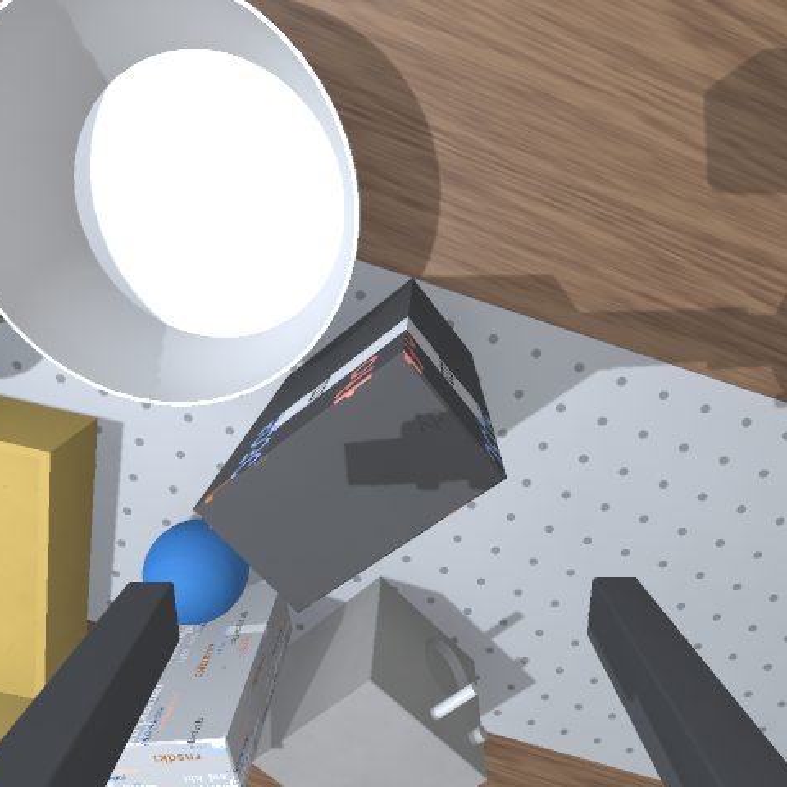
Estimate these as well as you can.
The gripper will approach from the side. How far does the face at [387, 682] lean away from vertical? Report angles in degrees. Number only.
1
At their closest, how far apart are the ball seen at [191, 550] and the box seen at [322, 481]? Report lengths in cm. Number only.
6.5
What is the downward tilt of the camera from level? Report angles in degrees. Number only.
70
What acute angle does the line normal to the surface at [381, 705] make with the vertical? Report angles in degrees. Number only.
1
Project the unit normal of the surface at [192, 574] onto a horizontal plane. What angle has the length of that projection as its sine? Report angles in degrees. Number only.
37
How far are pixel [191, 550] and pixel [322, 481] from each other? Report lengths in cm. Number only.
13.3
